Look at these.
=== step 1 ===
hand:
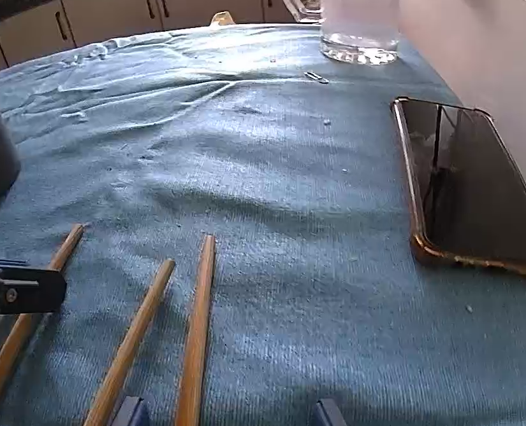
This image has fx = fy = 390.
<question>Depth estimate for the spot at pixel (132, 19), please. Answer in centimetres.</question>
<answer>130.5</answer>
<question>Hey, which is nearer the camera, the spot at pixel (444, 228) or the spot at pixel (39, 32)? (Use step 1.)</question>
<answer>spot at pixel (444, 228)</answer>
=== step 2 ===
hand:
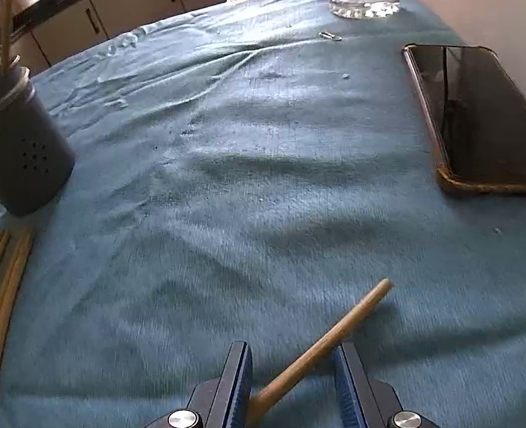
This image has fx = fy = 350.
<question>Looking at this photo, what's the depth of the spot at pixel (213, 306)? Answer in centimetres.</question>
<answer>14.7</answer>
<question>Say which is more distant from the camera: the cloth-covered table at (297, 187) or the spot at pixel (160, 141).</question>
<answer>spot at pixel (160, 141)</answer>
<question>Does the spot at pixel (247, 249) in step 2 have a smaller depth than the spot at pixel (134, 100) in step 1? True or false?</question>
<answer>true</answer>
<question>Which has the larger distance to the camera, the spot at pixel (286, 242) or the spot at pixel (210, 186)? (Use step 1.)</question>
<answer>spot at pixel (210, 186)</answer>
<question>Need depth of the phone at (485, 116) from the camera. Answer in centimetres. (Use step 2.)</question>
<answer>17.6</answer>
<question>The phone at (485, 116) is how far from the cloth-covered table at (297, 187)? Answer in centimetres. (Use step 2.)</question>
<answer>12.5</answer>
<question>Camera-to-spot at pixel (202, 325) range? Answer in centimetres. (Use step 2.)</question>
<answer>14.3</answer>
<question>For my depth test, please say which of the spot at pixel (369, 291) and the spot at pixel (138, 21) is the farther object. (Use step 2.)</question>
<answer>spot at pixel (138, 21)</answer>
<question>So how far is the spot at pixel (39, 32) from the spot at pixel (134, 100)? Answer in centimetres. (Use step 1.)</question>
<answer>143.5</answer>
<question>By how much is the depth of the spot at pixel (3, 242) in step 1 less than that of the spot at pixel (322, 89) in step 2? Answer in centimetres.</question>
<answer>4.5</answer>
